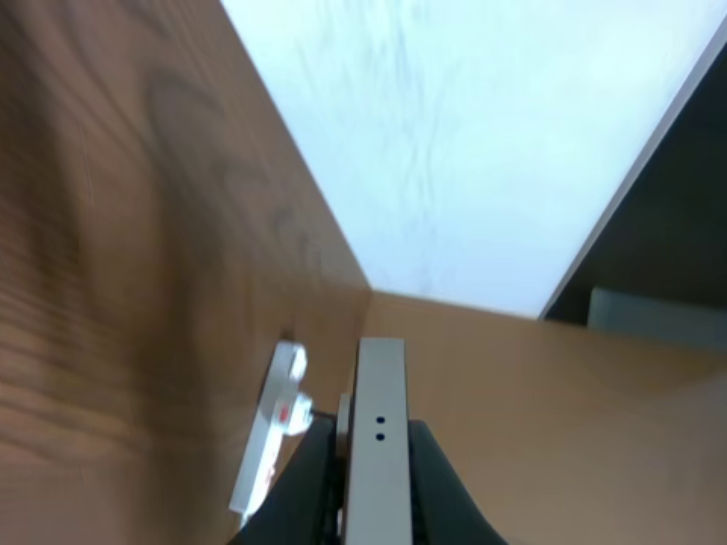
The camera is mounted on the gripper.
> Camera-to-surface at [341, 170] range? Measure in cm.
62.3
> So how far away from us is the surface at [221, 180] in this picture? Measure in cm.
44.5
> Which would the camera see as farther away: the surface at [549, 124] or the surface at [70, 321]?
surface at [549, 124]
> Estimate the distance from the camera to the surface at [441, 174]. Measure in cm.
57.0
